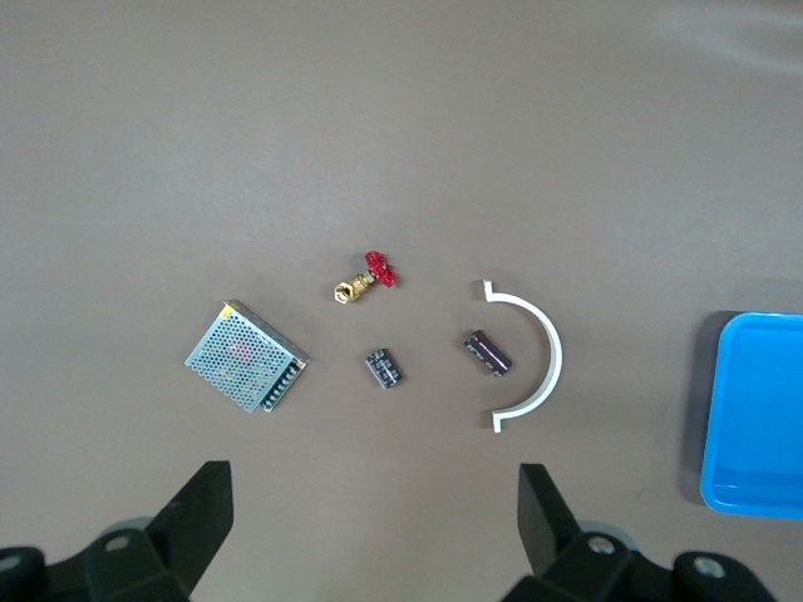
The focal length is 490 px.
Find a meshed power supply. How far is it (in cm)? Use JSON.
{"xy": [241, 356], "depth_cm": 62.7}
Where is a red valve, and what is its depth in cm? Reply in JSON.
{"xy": [380, 270], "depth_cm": 59.5}
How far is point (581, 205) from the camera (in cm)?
62.0
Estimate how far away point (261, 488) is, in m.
0.681
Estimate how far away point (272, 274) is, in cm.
64.7
